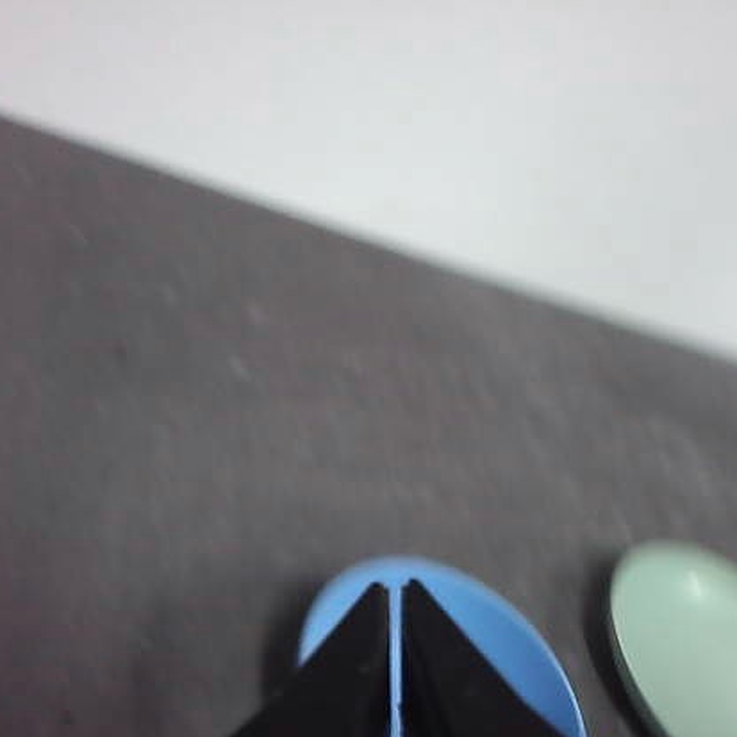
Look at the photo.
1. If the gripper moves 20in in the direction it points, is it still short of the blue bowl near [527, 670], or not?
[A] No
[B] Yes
A
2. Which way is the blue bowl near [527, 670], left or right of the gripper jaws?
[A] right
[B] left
A
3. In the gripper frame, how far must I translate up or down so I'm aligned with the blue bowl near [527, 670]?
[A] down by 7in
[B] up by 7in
A
